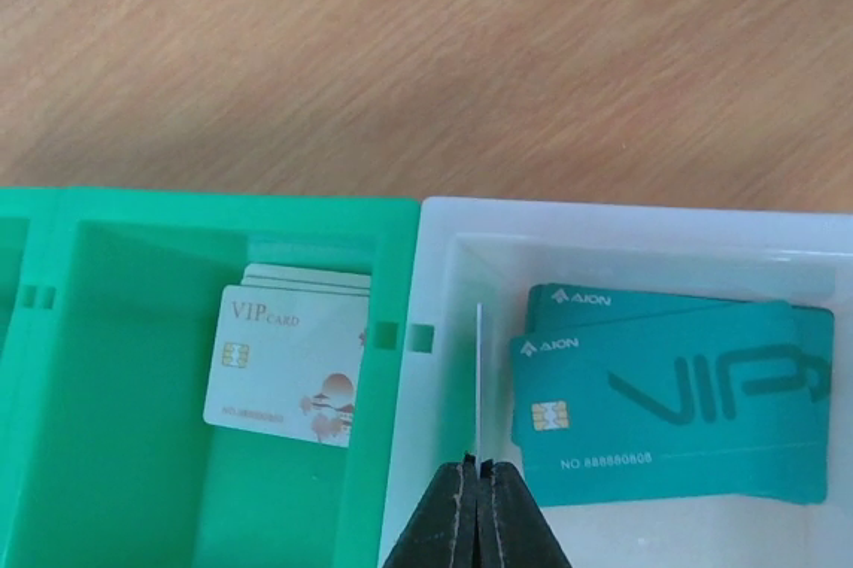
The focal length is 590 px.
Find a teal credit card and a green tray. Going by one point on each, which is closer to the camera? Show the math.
Teal credit card: pixel (677, 403), depth ≈ 17.2 cm
Green tray: pixel (157, 528), depth ≈ 21.3 cm
Comparison: 17.2 < 21.3
Closer to the camera: teal credit card
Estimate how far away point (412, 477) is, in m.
0.135
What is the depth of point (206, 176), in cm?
26.4
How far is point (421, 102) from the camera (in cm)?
23.9
